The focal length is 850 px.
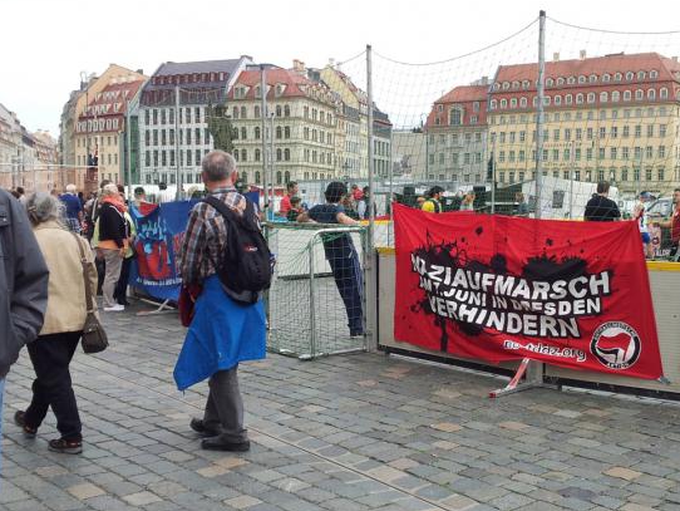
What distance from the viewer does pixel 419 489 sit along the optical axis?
16.6 feet

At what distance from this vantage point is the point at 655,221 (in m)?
17.0

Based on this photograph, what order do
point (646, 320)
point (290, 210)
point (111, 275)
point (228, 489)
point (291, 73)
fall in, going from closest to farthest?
point (228, 489)
point (646, 320)
point (111, 275)
point (290, 210)
point (291, 73)

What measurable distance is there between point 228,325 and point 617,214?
5.74m

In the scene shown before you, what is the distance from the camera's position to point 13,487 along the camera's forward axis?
5.17 meters

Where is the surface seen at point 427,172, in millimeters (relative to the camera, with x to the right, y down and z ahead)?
(1007, -955, 9796)

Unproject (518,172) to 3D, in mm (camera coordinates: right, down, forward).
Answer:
(1795, -832, 8471)

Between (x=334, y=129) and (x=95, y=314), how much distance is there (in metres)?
6.96

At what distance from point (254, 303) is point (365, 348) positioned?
381cm

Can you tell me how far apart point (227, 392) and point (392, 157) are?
4.70 m

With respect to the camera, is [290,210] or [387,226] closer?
[387,226]

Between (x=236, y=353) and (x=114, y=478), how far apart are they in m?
1.08

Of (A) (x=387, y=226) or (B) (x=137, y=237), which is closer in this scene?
(A) (x=387, y=226)

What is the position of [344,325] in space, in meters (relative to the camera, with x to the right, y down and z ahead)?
(0.06, 0.86, 10.41)

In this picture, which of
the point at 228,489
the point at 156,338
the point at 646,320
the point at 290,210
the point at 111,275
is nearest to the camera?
the point at 228,489

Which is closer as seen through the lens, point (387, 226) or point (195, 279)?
point (195, 279)

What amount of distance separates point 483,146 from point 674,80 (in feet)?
8.02

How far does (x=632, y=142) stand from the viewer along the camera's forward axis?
8.28 m

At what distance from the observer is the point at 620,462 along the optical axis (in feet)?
18.1

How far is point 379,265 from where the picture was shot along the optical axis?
9312 mm

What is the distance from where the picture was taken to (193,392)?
25.0 feet

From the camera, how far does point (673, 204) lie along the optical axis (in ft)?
43.8

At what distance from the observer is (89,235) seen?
1645 cm
